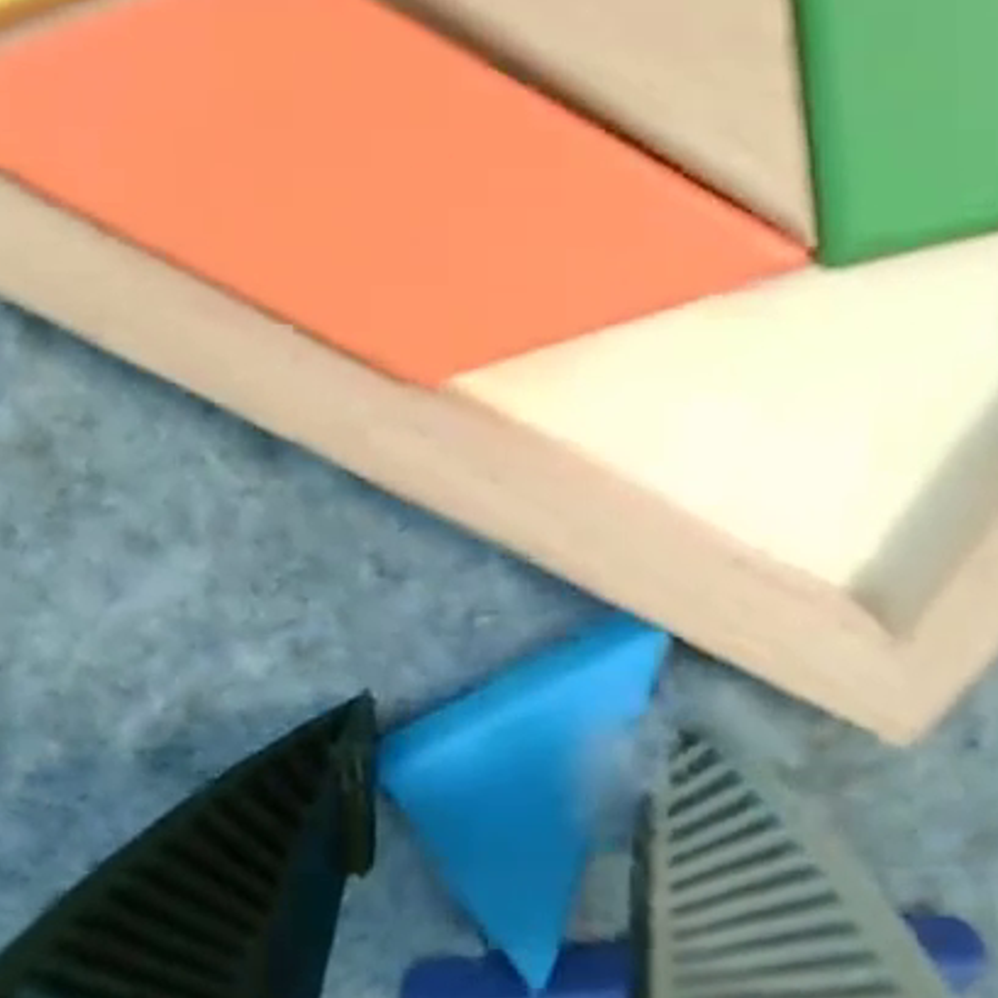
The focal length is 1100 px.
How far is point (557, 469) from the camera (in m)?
0.101
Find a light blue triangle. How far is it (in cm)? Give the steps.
Location: (513, 791)
Edge pixels: (392, 734), (587, 804)
Size in the image = √((587 - 392)² + (804 - 734)²) = 207 px
True size ≈ 2.1 cm
Depth = focal length · true size / size in the image = 1100 · 2.1 / 207 = 11.2 cm
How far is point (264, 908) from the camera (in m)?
0.097
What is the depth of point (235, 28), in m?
0.083
